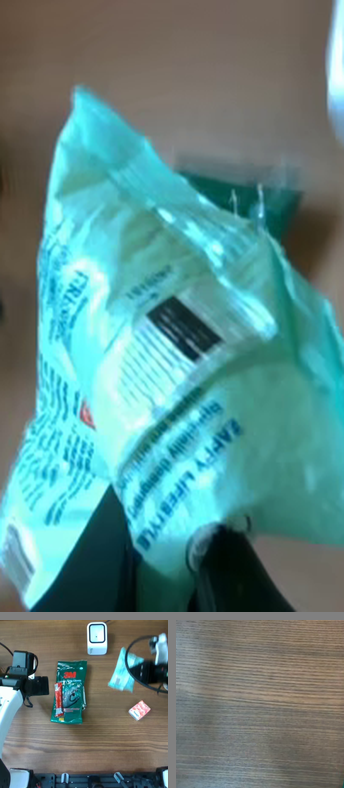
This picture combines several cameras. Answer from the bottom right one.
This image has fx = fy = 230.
**Question:** Checking: how far is pixel x=330, y=623 from pixel x=186, y=643 (millimetres)? Answer in JSON.
**Answer:** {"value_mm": 138}

**Question:** What's the range from the camera to pixel x=305, y=727 (millimetres)? Answer in JSON.
**Answer:** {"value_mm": 215}

**Question:** Using depth, how far is pixel x=320, y=742 from pixel x=271, y=712 (millimetres)? Answer in JSON.
**Answer:** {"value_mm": 54}

**Question:** Distance of pixel x=248, y=731 from the lens (millimetres)? Answer in JSON.
**Answer:** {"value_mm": 222}

